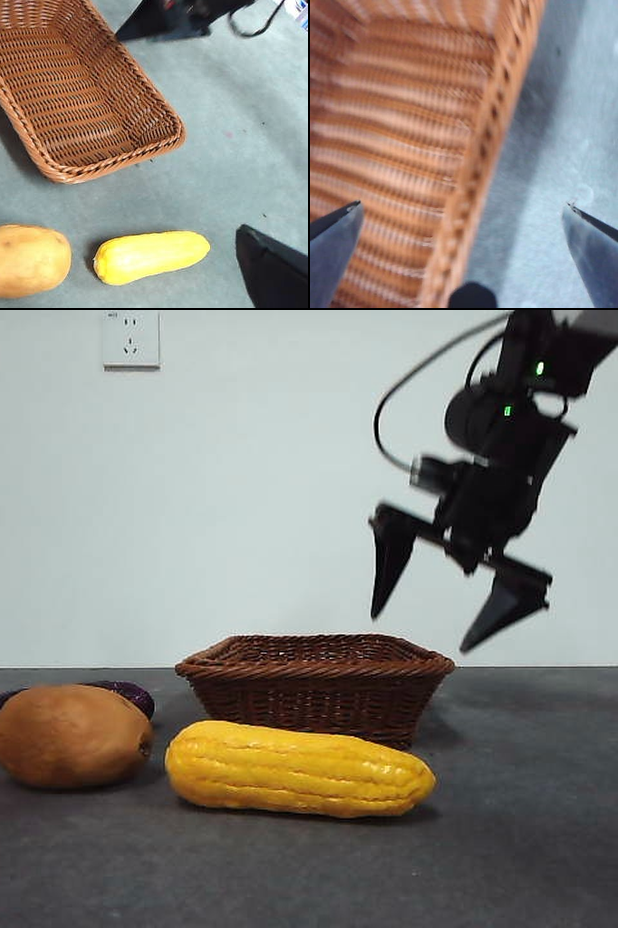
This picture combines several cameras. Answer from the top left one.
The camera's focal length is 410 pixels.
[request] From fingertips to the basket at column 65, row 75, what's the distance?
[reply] approximately 44.4 cm
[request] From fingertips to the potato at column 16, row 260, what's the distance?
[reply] approximately 21.0 cm
